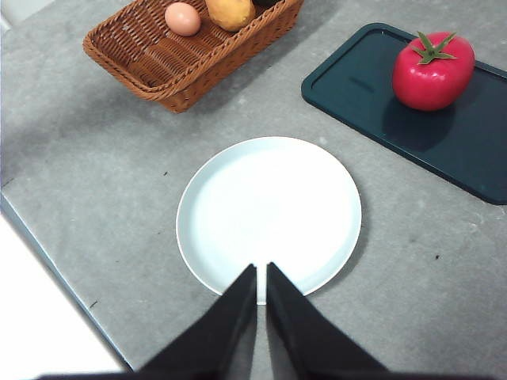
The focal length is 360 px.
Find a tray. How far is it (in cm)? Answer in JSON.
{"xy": [412, 112], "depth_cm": 40.6}
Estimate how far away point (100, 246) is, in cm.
38.7
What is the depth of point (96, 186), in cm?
43.1
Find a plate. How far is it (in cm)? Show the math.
Location: (268, 212)
Edges: (177, 238), (360, 199)
Span in the image = √((360 − 177)² + (238 − 199)²) = 187 px
Real span ≈ 18.4 cm
Depth = focal length × real span ÷ span in the image = 360 × 18.4 ÷ 187 = 35.4 cm
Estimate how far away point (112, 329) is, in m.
0.339
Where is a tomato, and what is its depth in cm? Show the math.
Location: (433, 70)
Edges: (423, 110), (442, 32)
Span in the image = √((442 − 423)² + (110 − 32)²) = 80 px
Real span ≈ 8.1 cm
Depth = focal length × real span ÷ span in the image = 360 × 8.1 ÷ 80 = 36.5 cm
